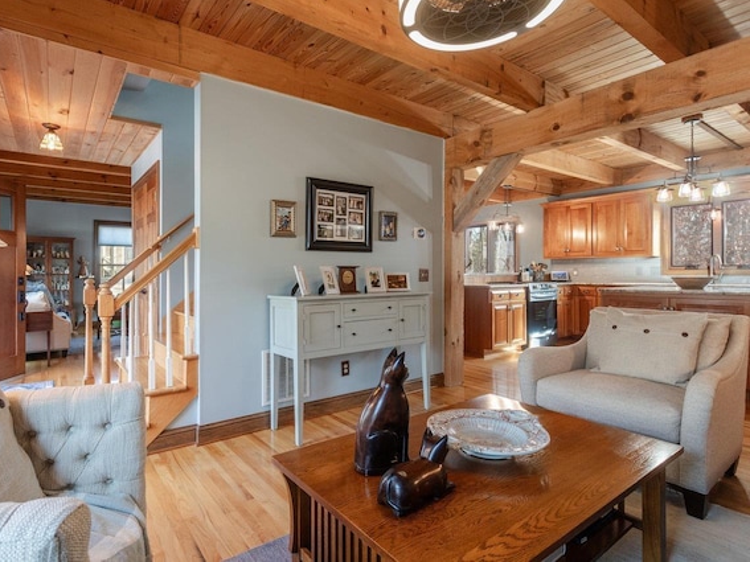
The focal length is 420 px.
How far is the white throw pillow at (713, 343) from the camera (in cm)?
222.3
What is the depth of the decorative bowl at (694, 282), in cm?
374.5
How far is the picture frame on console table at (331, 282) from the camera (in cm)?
311.1
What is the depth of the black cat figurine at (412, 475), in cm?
114.0
